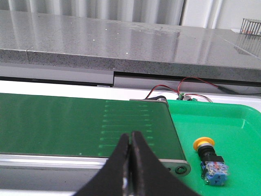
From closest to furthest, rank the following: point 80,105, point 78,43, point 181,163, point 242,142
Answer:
point 181,163 → point 80,105 → point 242,142 → point 78,43

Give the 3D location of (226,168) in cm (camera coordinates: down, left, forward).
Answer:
(11.7, -15.1, 31.7)

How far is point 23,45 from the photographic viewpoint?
562mm

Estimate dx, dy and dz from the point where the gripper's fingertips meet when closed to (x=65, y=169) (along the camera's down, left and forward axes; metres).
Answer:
(0.072, 0.090, 0.158)

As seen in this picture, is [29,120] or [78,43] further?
[78,43]

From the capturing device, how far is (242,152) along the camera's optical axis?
39.4cm

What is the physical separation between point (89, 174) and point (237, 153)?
286 millimetres

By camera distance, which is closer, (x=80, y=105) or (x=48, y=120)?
(x=48, y=120)

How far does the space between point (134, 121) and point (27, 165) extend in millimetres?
169

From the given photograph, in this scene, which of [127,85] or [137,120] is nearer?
[137,120]

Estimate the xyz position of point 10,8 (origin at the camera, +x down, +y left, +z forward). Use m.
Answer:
(-0.420, 0.589, 1.003)

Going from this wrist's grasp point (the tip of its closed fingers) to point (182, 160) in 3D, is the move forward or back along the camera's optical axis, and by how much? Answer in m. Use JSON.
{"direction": "forward", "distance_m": 0.160}

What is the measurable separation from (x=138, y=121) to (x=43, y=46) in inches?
15.15

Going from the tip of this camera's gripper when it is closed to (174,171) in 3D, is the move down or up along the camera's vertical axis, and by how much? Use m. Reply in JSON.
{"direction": "down", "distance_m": 0.076}

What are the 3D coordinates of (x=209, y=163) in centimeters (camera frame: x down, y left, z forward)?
(11.2, -12.8, 32.4)

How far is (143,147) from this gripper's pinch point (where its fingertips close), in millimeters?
25

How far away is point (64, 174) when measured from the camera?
0.28 m

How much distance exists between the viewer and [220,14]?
1.10m

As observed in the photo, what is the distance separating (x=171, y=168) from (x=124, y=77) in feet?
1.15

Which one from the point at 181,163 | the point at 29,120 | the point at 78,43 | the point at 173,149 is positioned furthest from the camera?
the point at 78,43

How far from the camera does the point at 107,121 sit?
0.34m

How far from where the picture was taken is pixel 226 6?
1079 mm

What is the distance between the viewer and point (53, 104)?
1.204ft

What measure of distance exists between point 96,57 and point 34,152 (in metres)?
0.32

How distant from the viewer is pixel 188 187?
0.07 meters

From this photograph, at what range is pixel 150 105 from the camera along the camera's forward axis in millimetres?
390

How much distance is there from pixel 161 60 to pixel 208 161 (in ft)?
1.00
